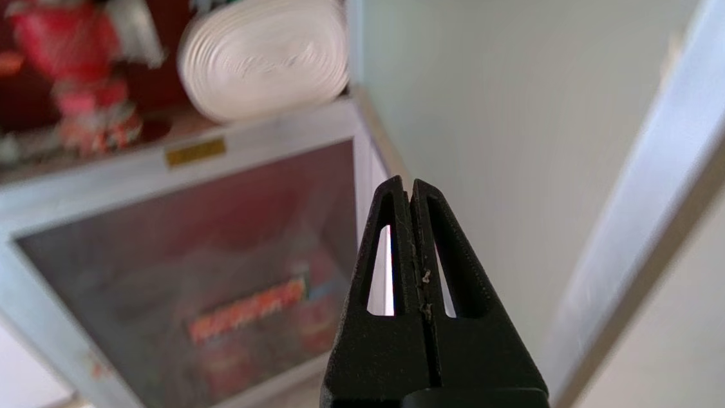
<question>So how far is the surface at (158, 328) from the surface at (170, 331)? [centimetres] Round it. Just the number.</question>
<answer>3</answer>
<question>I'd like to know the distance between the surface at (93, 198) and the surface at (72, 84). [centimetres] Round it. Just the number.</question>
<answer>17</answer>
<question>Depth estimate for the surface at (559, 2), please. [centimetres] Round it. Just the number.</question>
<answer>33</answer>
